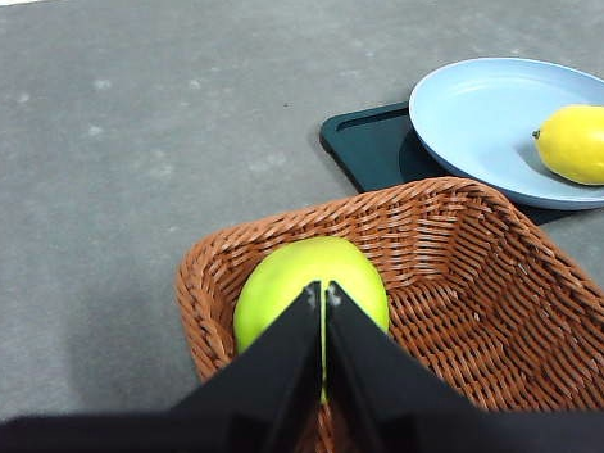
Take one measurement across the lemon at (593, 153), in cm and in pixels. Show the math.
Real size ≈ 5.8 cm
Edge pixels: (593, 105), (593, 184)
Size in pixels = 184 − 105 = 79 px
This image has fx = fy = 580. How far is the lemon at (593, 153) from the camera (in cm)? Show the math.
Depth = focal length × real size ÷ size in pixels = 580 × 5.8 ÷ 79 = 42.6 cm
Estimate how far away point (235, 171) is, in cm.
45.3
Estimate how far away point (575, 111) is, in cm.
43.2
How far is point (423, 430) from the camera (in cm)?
5.5
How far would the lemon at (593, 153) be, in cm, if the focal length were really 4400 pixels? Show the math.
Depth = focal length × real size ÷ size in pixels = 4400 × 5.8 ÷ 79 = 323.0 cm
